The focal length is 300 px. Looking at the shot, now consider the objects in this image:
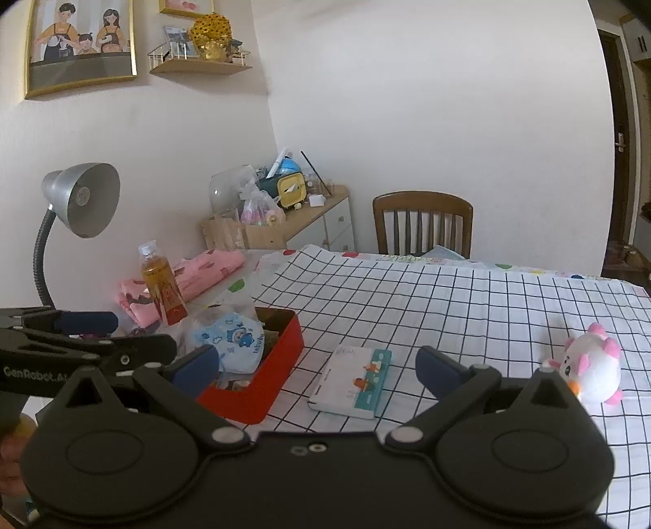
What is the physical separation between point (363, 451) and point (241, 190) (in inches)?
37.69

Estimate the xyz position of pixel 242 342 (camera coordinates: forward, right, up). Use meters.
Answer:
(0.414, -0.110, -0.092)

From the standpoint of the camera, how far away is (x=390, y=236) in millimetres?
1388

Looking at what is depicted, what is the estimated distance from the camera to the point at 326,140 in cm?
132.4

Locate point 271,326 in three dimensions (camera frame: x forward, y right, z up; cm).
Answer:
(52.0, -8.5, -8.5)

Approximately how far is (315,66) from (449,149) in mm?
718

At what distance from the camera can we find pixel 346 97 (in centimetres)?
118.4

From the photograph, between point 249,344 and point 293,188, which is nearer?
point 249,344

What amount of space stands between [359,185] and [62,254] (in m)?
1.229

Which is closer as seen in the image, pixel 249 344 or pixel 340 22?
pixel 249 344

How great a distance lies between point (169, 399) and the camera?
6.5 cm

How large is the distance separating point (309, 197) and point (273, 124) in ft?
1.667

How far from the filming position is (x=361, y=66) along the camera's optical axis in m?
1.081

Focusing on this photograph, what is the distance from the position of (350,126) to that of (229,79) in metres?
0.585

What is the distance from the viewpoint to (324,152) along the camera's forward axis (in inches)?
53.47

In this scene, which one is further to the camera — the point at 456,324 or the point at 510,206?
the point at 510,206

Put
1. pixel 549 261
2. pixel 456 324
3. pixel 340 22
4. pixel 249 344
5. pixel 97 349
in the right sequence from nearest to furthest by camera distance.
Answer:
pixel 97 349 → pixel 249 344 → pixel 456 324 → pixel 340 22 → pixel 549 261

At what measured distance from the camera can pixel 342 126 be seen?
4.133 ft

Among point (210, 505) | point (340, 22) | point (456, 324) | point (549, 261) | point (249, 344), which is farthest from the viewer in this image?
point (549, 261)

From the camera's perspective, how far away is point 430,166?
118.5 centimetres

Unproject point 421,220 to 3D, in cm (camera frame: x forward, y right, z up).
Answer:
(126.0, 44.4, 24.8)

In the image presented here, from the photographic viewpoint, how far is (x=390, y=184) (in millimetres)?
1306

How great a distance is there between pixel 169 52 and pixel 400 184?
1.091 meters
